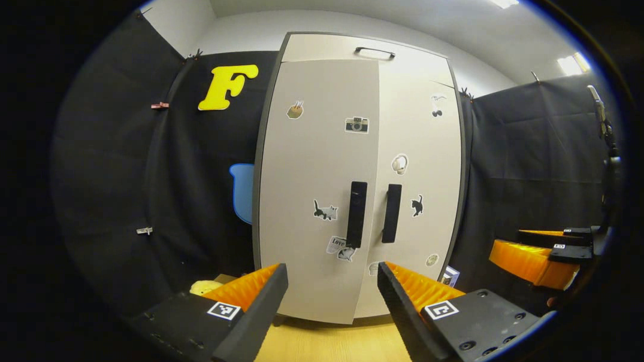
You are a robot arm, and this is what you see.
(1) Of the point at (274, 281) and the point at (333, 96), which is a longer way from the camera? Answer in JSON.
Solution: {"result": "point at (333, 96)"}
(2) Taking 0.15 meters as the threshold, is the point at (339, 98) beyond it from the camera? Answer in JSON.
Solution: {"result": true}
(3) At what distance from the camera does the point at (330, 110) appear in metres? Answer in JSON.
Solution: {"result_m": 0.363}
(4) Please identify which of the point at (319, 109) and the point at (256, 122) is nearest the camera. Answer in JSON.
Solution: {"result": "point at (319, 109)"}
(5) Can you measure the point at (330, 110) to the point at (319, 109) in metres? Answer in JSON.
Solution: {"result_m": 0.024}
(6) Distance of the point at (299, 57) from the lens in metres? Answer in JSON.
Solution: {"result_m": 0.422}
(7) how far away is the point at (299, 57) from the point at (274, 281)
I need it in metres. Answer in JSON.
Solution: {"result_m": 0.559}
